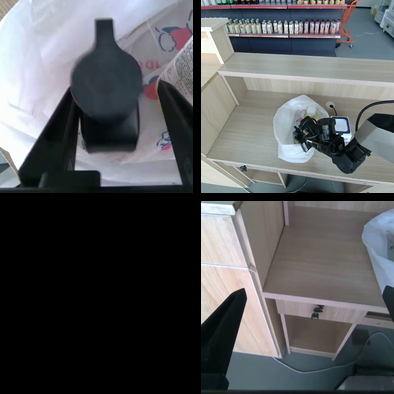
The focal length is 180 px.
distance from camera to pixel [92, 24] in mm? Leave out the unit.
196

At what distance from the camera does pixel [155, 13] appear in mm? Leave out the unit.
206

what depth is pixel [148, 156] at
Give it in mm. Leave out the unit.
180

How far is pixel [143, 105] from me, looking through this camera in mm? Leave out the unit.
192

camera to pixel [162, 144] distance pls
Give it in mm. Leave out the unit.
178

